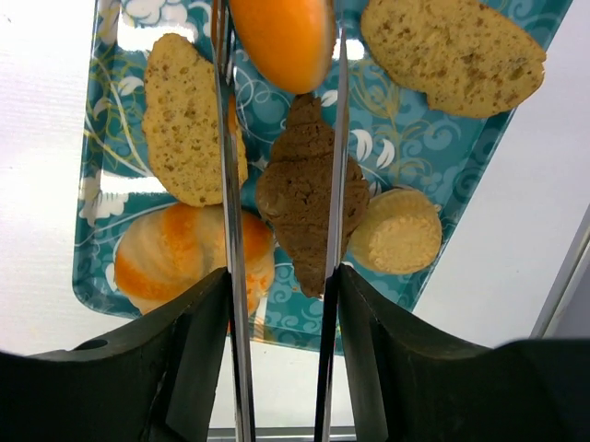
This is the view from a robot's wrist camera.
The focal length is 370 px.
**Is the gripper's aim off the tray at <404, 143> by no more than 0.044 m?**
no

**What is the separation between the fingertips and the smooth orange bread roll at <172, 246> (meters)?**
about 0.106 m

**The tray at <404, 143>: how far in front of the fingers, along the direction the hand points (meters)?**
about 0.127 m

